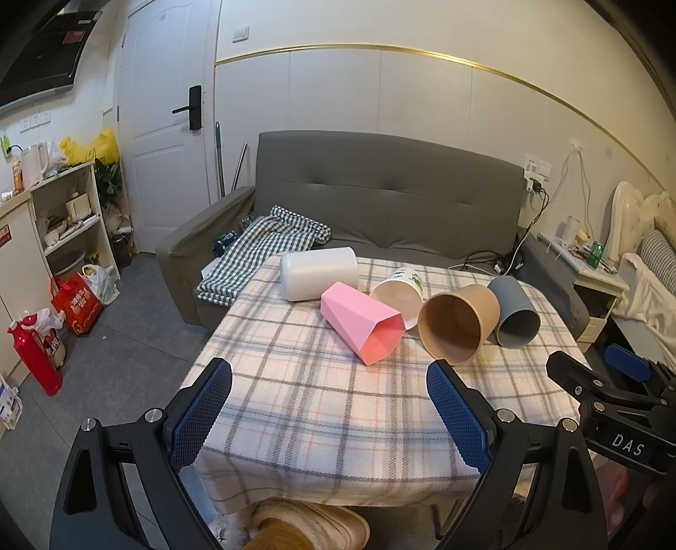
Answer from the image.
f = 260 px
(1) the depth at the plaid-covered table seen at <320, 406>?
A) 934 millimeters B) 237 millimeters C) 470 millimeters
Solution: B) 237 millimeters
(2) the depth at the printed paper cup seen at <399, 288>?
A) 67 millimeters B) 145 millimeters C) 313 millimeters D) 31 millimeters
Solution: C) 313 millimeters
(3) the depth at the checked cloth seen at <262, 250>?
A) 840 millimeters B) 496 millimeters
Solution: A) 840 millimeters
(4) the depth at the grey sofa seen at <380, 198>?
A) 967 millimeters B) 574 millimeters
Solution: A) 967 millimeters
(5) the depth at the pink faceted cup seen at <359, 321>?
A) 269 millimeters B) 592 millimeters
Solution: A) 269 millimeters
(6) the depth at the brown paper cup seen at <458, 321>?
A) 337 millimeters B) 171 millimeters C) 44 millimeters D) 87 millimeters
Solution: A) 337 millimeters
